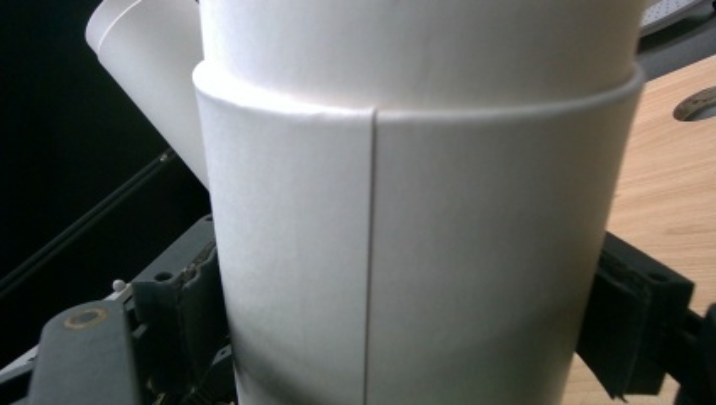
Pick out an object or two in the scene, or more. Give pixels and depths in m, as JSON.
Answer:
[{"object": "single white paper cup", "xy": [406, 237], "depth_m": 0.049}]

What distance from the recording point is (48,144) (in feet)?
3.550

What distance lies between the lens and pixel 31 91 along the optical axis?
105.6cm

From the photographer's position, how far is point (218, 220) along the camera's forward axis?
64mm

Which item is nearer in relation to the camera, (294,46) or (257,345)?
(294,46)

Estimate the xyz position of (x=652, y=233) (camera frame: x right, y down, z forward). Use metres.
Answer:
(0.221, 0.024, 0.273)

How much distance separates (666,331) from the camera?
6.6cm

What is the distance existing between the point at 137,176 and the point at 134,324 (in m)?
1.363

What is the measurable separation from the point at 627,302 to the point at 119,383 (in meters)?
0.085

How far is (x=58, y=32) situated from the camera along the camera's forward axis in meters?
1.093

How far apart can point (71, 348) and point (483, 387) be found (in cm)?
6.5

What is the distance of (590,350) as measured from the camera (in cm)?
7.8

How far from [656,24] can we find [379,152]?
208.2cm

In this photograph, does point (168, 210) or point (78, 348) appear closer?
point (78, 348)

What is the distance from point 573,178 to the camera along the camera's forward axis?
5.0 cm

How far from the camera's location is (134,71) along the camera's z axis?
196 mm

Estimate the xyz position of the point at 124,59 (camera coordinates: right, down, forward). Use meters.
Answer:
(-0.124, -0.076, 0.194)

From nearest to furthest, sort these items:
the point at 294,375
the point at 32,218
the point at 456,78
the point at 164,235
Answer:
the point at 456,78
the point at 294,375
the point at 32,218
the point at 164,235
